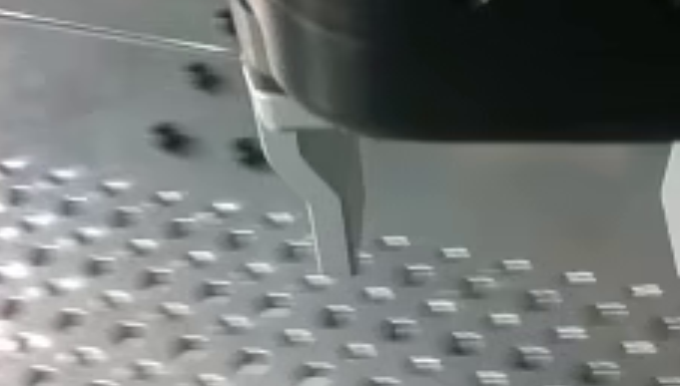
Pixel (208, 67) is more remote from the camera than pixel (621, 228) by 7 centimetres.
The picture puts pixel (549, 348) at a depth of 26 centimetres.
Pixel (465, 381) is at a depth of 26 centimetres.
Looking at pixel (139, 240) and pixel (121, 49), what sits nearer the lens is pixel (139, 240).
